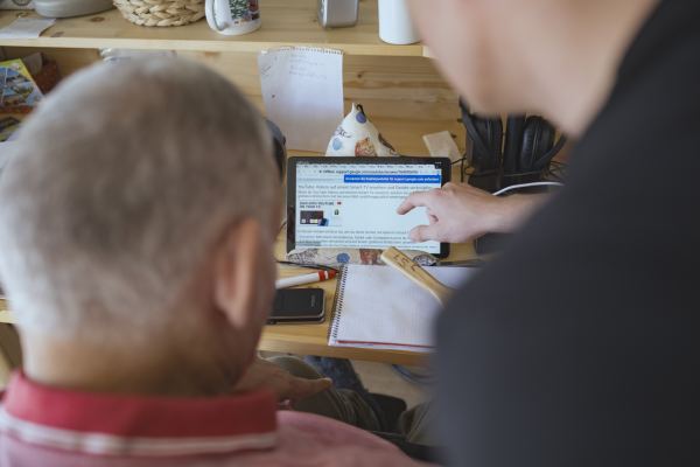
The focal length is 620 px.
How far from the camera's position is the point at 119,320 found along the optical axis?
1.71 feet

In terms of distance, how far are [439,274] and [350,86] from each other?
2.09 feet

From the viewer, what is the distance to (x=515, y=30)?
0.53m

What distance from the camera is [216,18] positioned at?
3.90ft

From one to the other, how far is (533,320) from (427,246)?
2.67 ft

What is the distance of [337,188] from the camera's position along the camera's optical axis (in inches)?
47.6

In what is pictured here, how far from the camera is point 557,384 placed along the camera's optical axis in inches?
14.6

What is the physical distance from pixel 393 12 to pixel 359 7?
7.3 inches

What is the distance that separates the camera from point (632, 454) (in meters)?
0.36

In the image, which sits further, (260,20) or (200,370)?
(260,20)

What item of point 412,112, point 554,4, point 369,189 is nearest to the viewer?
point 554,4

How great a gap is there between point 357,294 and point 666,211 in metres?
0.76

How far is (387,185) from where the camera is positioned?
1.21 meters

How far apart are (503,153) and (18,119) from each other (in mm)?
1168

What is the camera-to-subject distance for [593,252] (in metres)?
0.37

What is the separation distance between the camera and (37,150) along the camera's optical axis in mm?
481

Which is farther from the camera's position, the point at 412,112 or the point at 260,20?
the point at 412,112

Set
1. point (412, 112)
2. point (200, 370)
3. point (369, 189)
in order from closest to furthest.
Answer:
point (200, 370), point (369, 189), point (412, 112)

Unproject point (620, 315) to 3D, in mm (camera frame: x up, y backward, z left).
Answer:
(-48, -360, -158)

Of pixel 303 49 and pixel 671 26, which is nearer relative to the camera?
pixel 671 26

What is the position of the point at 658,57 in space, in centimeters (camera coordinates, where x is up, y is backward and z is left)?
(12, -42, -21)

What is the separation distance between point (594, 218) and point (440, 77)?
3.86ft

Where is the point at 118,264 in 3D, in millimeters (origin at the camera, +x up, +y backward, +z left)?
(-25, -490, 184)
